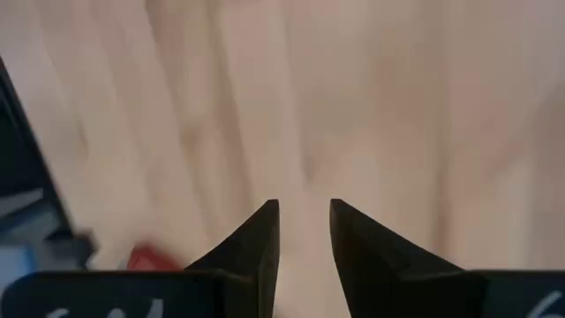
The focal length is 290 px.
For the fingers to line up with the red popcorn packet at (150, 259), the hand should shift 12.7 centimetres to the left.
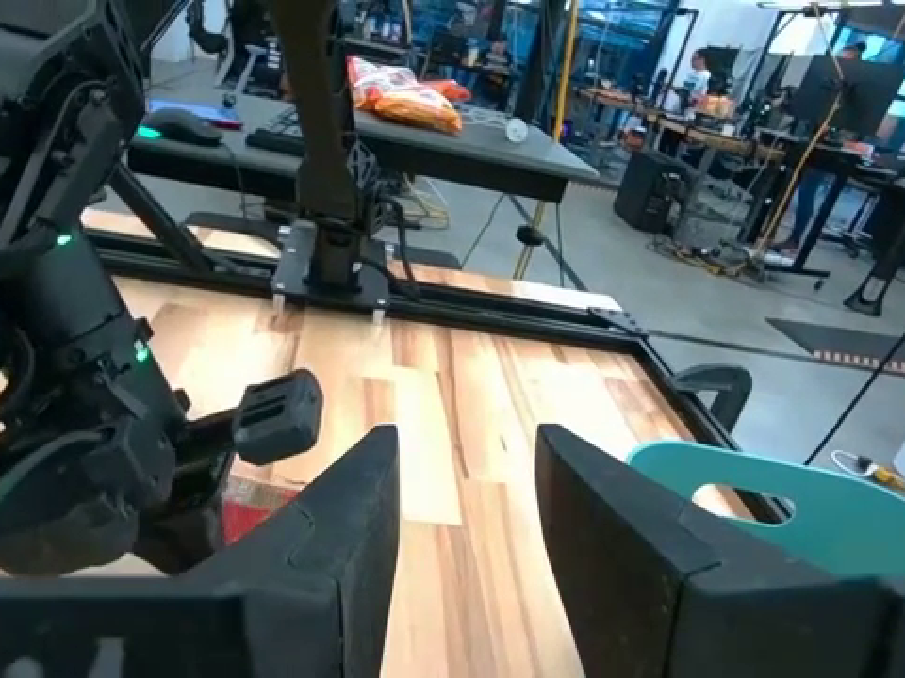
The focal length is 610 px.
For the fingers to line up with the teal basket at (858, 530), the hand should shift 24.0 centimetres to the right.
